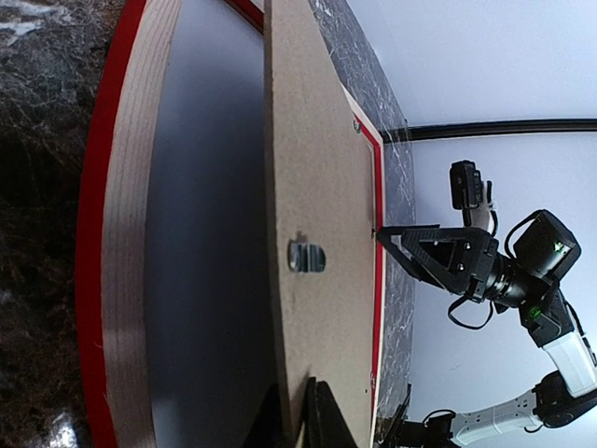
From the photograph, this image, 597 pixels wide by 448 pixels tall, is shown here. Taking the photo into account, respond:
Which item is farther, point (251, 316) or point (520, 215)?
point (520, 215)

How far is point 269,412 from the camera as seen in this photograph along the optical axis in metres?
0.072

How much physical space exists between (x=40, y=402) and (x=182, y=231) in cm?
8.6

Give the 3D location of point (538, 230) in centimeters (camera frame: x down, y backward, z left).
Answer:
(0.5, -27.8, -27.3)

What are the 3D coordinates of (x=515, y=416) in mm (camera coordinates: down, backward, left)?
(345, -405, -406)

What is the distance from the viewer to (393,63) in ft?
1.830

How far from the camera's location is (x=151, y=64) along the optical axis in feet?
0.339

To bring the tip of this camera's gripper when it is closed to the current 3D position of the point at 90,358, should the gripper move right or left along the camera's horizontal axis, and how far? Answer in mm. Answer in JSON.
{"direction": "left", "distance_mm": 66}

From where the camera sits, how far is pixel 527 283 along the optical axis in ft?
0.994

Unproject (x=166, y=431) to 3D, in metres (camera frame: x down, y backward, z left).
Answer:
(0.085, -0.107, 0.051)

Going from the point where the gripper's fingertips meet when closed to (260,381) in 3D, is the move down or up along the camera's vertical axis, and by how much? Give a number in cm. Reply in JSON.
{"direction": "down", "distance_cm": 3.5}

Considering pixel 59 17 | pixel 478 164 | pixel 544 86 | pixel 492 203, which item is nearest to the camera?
pixel 59 17

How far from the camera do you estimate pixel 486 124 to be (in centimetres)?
75.9

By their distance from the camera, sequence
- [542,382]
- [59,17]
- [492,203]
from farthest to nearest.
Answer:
1. [542,382]
2. [492,203]
3. [59,17]

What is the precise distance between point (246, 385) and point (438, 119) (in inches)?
33.46

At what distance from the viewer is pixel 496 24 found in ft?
1.285

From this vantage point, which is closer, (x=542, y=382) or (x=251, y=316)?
(x=251, y=316)

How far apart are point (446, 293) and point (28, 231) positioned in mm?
898

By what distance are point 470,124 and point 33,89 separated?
3.139ft

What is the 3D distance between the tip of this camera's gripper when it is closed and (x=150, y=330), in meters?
0.058

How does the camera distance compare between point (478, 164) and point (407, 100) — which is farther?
point (478, 164)

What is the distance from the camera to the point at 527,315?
300 mm

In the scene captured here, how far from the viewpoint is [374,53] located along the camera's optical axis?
0.484 meters

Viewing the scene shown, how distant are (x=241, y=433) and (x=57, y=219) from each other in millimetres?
138

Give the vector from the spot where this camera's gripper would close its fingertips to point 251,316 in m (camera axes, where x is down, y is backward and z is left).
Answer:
(-0.005, -0.074, 0.023)

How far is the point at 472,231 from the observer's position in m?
0.271
